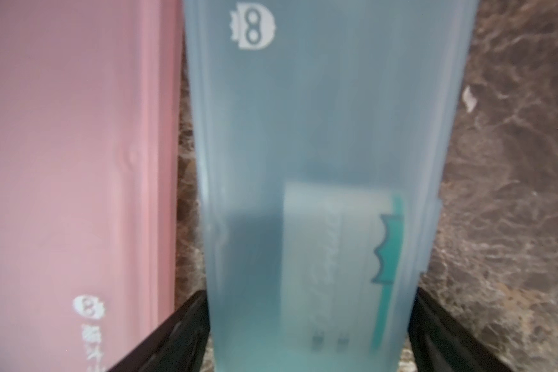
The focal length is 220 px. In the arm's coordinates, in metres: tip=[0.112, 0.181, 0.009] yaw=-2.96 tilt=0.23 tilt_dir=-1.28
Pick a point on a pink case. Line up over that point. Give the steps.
Pink case: pixel (90, 50)
Going straight down, the gripper lands at: (315, 302)
Error right in the image ~ -0.075 m
Error up in the image ~ 0.093 m
Image right, in the arm's axes = (cos(yaw), sin(yaw)) = (cos(-2.96), sin(-2.96)) = (-0.984, -0.181)
Image up, in the arm's axes = (-sin(yaw), cos(yaw)) = (0.181, -0.984)
Move = error right * image right + error up * image up = -0.075 * (-0.984, -0.181) + 0.093 * (0.181, -0.984) = (0.091, -0.078) m
Goal = tip + move = (0.112, 0.181) + (0.091, -0.078) = (0.203, 0.103) m
Distance to move = sqrt(0.091**2 + (-0.078)**2) = 0.120 m
Lined up to begin with (within 0.02 m)? 0.120 >= 0.02, so no
